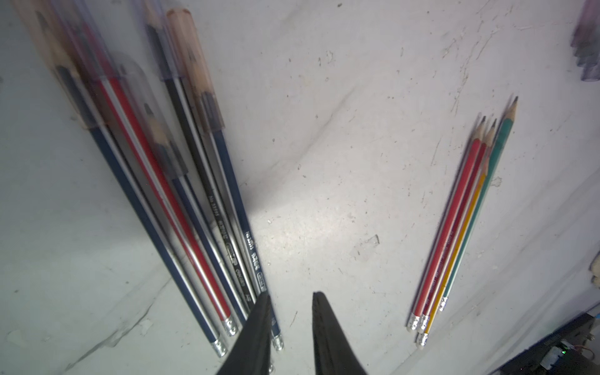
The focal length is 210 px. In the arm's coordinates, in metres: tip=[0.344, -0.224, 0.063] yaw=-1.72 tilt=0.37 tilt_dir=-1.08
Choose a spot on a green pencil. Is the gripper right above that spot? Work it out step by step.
Green pencil: at (505, 129)
Going straight down, the gripper lands at: (275, 250)
Gap right in the image ≈ 0.185 m
Gap up in the image ≈ 0.069 m
Image right, in the arm's axes = (cos(yaw), sin(yaw)) = (cos(-1.72), sin(-1.72)) = (-0.149, -0.989)
Image up, in the arm's axes = (-sin(yaw), cos(yaw)) = (0.989, -0.149)
Move = gap right · image right + gap up · image up = 0.185 · (-0.149, -0.989) + 0.069 · (0.989, -0.149) = (0.041, -0.193) m
Goal = tip + move = (0.344, -0.224) + (0.041, -0.193) = (0.385, -0.417) m
Distance to move = √(0.041² + (-0.193)²) = 0.197 m
Lined up (within 0.02 m)? 0.197 ≥ 0.02, so no
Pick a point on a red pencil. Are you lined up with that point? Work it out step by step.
Red pencil: at (444, 237)
Going straight down, the gripper lands at: (275, 250)
Gap right in the image ≈ 0.145 m
Gap up in the image ≈ -0.014 m, after correcting for the viewing angle (in raw pixels, the point is above the landing spot)
Image right, in the arm's axes = (cos(yaw), sin(yaw)) = (cos(-1.72), sin(-1.72)) = (-0.149, -0.989)
Image up, in the arm's axes = (-sin(yaw), cos(yaw)) = (0.989, -0.149)
Move = gap right · image right + gap up · image up = 0.145 · (-0.149, -0.989) + (-0.014) · (0.989, -0.149) = (-0.035, -0.141) m
Goal = tip + move = (0.344, -0.224) + (-0.035, -0.141) = (0.309, -0.365) m
Distance to move = √((-0.035)² + (-0.141)²) = 0.145 m
Lined up (within 0.02 m)? 0.145 ≥ 0.02, so no
